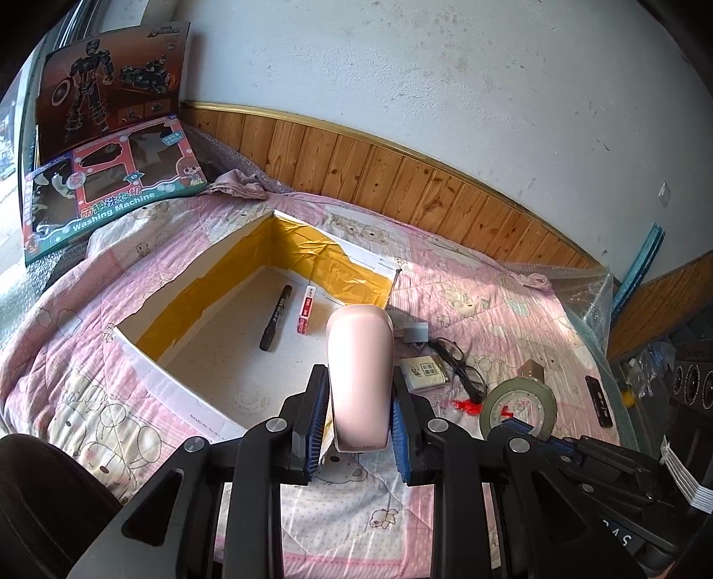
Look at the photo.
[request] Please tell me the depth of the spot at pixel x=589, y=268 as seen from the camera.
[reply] 79.7 centimeters
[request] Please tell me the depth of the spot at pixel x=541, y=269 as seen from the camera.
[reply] 83.3 centimeters
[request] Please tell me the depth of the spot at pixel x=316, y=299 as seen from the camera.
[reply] 47.4 centimeters
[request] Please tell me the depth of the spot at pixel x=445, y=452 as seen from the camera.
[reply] 6.7 centimeters
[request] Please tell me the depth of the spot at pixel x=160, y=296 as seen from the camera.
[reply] 24.3 centimeters
